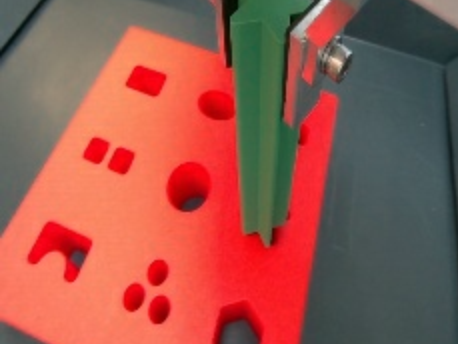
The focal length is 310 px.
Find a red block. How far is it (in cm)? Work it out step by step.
Position in the image: (129, 255)
Edges: (40, 172), (308, 271)
Size in the image = √((308 - 40)² + (271 - 172)²) = 286 px
Physical size ≈ 23.0 cm
Distance from the camera = focal length · physical size / size in the image = 310 · 23.0 / 286 = 24.9 cm
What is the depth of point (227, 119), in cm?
32.6
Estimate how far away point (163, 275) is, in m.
0.24
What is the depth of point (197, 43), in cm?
40.2
